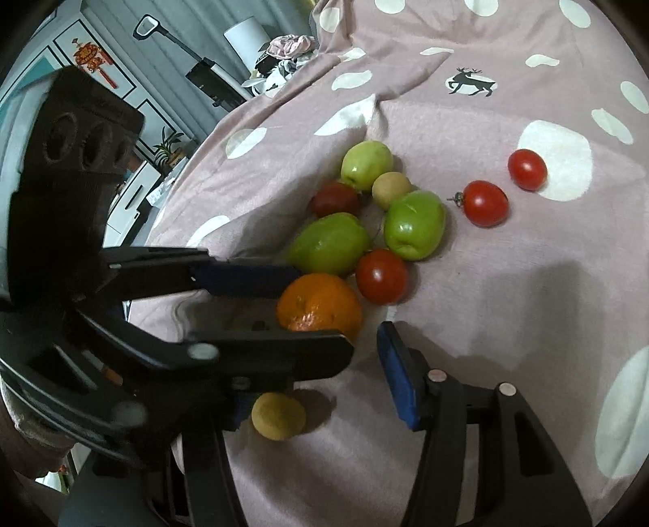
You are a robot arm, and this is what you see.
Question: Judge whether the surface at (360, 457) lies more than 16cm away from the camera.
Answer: No.

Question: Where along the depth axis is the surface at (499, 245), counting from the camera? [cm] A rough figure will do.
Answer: 11cm.

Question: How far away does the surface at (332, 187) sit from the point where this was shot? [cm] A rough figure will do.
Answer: The depth is 15cm.

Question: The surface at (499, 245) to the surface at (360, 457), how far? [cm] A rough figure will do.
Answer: Close to 13cm.

